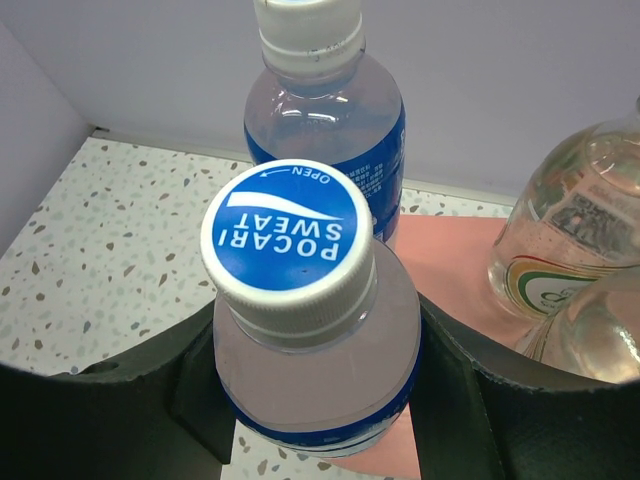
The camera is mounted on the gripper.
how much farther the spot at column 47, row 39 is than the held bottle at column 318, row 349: 24.7 inches.
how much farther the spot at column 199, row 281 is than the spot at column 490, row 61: 7.0 inches.
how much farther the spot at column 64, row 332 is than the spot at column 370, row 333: 22.8 inches.
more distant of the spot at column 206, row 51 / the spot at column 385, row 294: The spot at column 206, row 51.
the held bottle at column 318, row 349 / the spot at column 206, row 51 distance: 26.7 inches.
